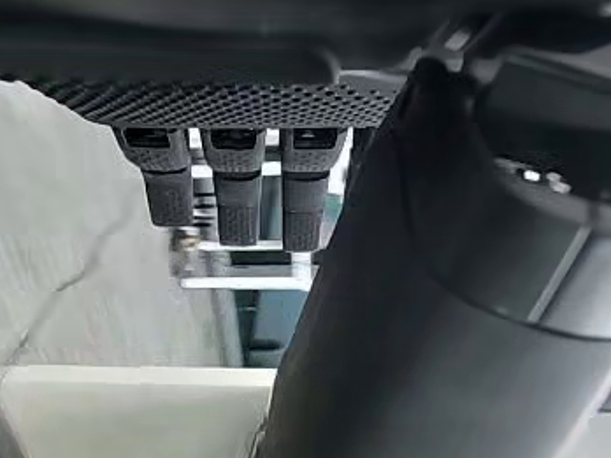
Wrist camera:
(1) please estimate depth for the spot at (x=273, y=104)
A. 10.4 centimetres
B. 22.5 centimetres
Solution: A
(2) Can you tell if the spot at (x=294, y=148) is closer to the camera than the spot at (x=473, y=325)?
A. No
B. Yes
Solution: A
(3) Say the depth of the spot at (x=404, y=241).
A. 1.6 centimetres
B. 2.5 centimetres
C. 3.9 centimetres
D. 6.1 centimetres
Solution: D
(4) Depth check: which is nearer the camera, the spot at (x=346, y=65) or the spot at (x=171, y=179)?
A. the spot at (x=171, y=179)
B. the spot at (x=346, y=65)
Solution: B
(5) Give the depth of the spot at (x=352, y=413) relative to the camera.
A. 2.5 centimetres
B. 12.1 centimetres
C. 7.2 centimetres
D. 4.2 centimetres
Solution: C
